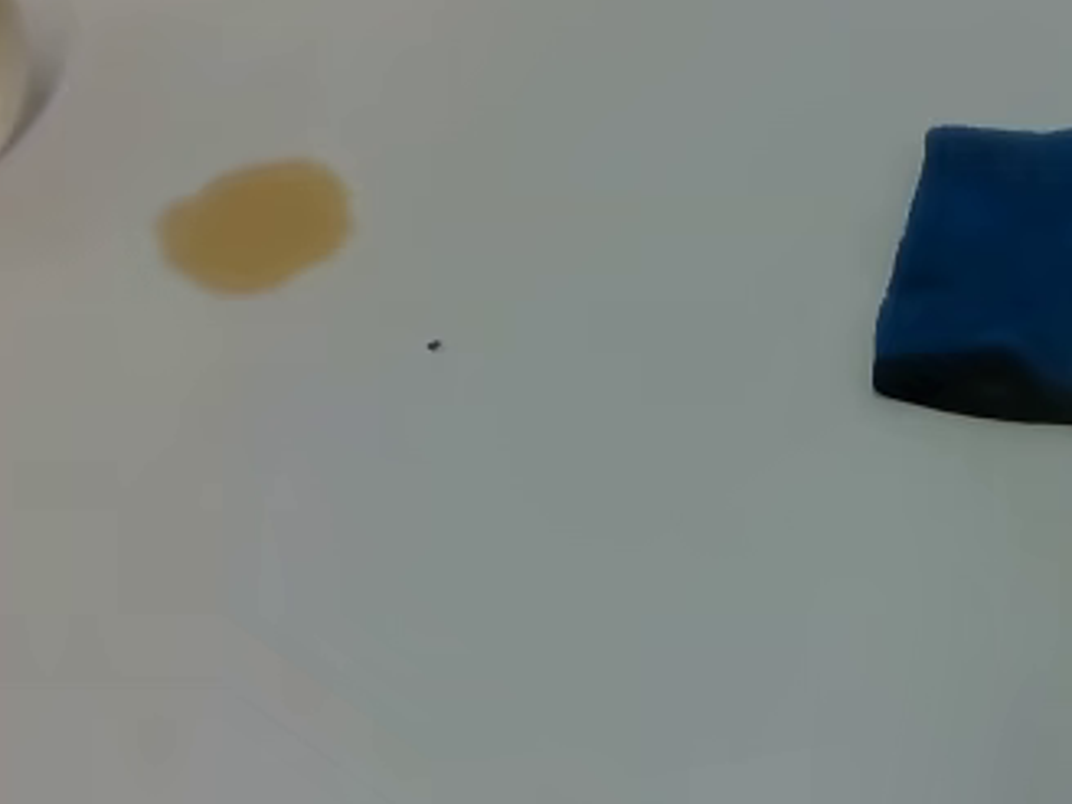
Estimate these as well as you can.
Does dragging the stain leftward take it away from the middle of the image?
Answer:
Yes
Compared with the spot now at the image centre, does the stain slip out of the picture later or earlier when the camera turns right?
Answer:
Earlier
